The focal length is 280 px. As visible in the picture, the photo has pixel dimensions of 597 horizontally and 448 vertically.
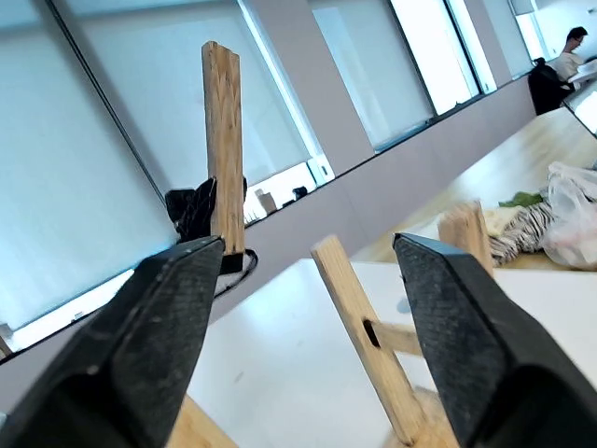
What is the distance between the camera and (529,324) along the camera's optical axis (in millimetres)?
55

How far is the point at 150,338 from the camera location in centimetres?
6.1

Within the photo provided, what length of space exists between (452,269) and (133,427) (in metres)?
0.078

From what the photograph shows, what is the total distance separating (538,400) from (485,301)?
0.018 metres

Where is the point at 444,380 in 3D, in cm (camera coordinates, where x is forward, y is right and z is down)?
(7.0, 3.5, 3.6)

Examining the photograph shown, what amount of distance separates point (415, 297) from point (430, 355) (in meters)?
0.017

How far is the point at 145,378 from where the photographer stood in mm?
61

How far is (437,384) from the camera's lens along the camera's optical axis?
2.91 inches

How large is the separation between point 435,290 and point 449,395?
25mm

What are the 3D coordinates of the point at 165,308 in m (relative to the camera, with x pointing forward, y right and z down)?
(0.065, -0.031, 0.017)

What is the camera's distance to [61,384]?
49 mm

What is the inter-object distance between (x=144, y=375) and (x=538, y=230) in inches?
27.16

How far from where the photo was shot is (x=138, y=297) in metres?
0.061

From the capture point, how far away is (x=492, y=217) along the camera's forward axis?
60.1 cm

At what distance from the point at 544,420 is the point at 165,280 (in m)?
0.077

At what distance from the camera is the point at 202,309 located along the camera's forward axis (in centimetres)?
8.2

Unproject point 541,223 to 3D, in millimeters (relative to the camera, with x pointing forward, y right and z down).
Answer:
(551, 464, -23)

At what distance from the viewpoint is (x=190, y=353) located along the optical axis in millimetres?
75
